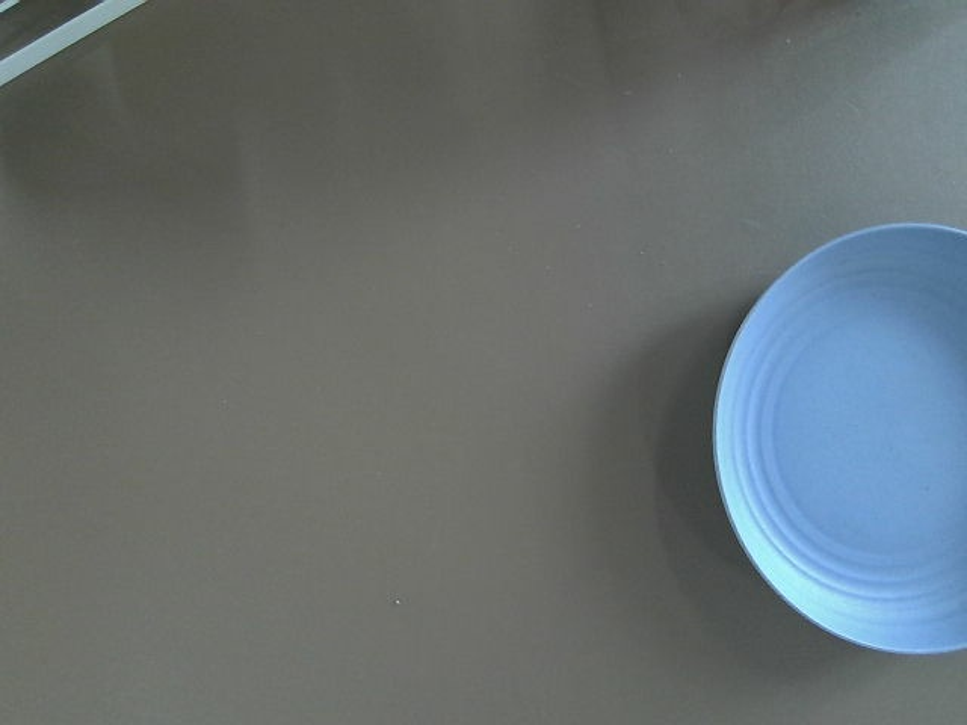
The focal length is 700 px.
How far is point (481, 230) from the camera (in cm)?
38.1
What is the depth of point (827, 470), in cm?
38.6
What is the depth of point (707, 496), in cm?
38.4
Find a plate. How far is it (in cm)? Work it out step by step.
Pixel: (840, 434)
Endpoints: (840, 239), (840, 636)
Size in the image = 636 − 239 = 397 px
Physical size ≈ 20.5 cm
Distance from the camera = focal length × physical size ÷ size in the image = 700 × 20.5 ÷ 397 = 36.1 cm
